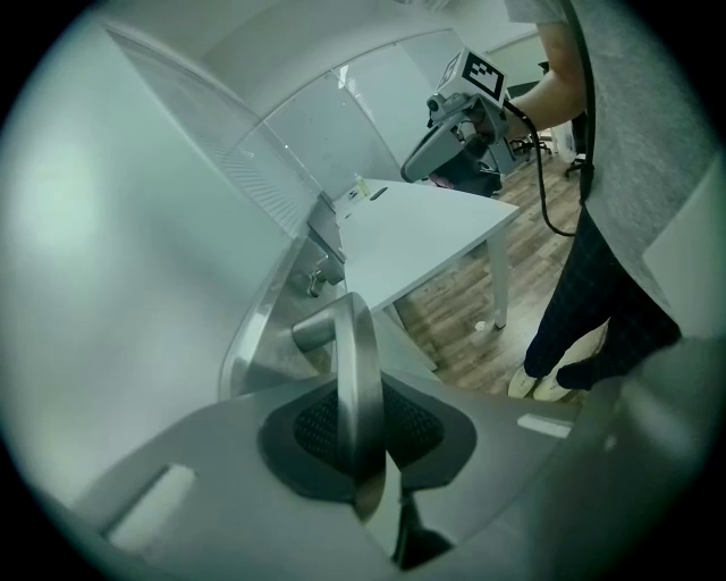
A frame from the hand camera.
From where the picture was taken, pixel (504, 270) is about 52.7 cm away.
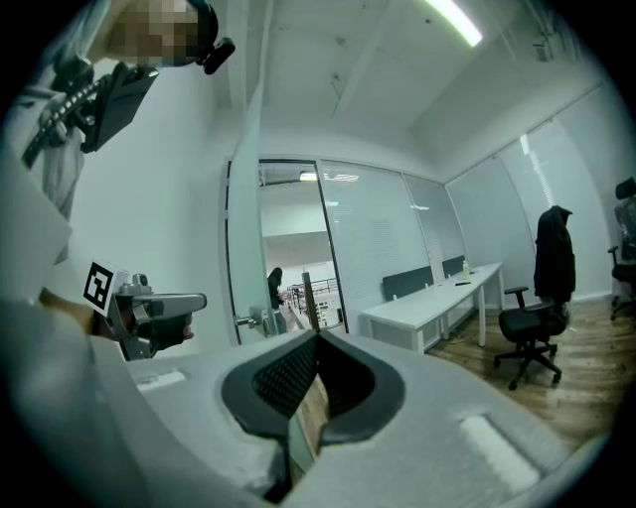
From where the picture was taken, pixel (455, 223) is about 199.7 cm away.
